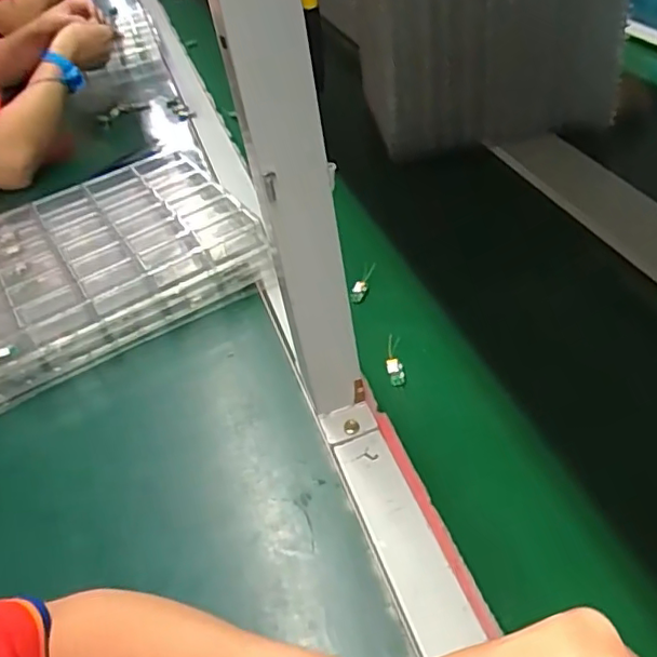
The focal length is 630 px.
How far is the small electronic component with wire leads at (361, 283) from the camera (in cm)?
63.6
